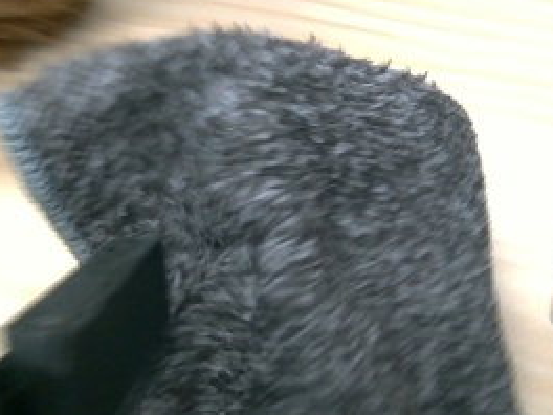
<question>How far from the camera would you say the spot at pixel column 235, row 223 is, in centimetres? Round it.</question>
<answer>11 centimetres.</answer>
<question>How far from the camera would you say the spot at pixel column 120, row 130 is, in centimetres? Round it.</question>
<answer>11 centimetres.</answer>
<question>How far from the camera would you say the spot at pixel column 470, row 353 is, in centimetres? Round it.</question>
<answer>12 centimetres.</answer>
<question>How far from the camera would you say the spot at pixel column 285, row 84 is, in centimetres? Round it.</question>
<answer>12 centimetres.</answer>
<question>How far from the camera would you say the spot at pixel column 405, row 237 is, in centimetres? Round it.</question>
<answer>13 centimetres.</answer>
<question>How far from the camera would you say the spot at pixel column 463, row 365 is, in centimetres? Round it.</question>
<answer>12 centimetres.</answer>
